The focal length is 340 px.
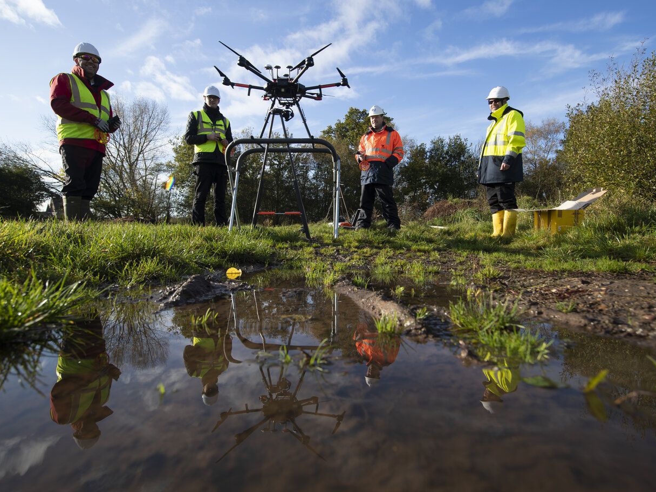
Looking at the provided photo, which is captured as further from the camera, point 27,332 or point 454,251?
point 454,251

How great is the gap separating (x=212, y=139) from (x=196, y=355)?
509cm

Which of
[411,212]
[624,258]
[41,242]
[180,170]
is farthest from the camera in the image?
[180,170]

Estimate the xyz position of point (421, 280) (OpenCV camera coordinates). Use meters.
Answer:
(0.84, 0.31, 2.99)

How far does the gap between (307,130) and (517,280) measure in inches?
167

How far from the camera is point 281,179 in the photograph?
61.4 feet

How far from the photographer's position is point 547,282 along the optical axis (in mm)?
2718

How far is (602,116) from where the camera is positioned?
7.81 meters

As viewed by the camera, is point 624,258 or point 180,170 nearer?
point 624,258

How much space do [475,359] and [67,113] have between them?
5190mm

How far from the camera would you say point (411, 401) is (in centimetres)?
107

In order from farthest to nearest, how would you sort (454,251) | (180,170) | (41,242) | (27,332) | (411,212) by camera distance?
(180,170), (411,212), (454,251), (41,242), (27,332)

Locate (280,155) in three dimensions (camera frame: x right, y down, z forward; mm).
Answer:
(-2478, -4782, 17958)

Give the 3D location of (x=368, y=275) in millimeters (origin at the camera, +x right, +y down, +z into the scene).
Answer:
(392, 288, 3246)

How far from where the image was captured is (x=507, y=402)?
1044 millimetres

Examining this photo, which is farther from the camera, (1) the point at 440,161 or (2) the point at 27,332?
(1) the point at 440,161

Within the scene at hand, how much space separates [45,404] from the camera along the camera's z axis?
3.61 ft

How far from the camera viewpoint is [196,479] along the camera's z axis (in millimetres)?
784

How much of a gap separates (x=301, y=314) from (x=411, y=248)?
3.40 meters

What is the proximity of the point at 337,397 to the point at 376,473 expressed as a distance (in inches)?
13.0

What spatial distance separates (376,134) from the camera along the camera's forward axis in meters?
6.72

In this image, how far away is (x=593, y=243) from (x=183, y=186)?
58.4ft

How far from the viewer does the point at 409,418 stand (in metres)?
0.98
